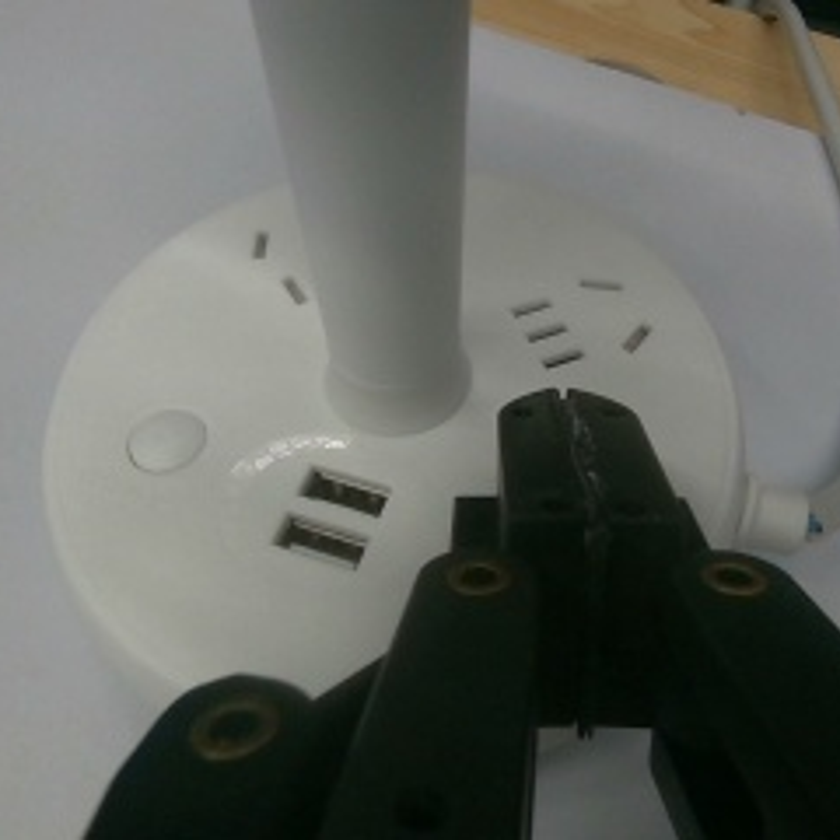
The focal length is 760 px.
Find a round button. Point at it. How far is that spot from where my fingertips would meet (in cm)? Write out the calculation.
Where the fingertips would meet: at (545, 463), depth ≈ 11.2 cm
Round button: at (166, 439), depth ≈ 12.2 cm
Ahead = object depth - fingertip depth = 12.2 - 11.2 = 1.0 cm
Right of the fingertips ≈ -6.0 cm
Down from the fingertips ≈ -0.3 cm
Distance = √(ahead² + right² + down²) = √(1.0² + (-6.0)² + (-0.3)²) = 6.1 cm
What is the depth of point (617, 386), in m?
0.13
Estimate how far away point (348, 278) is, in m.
0.10
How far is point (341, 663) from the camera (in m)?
0.10
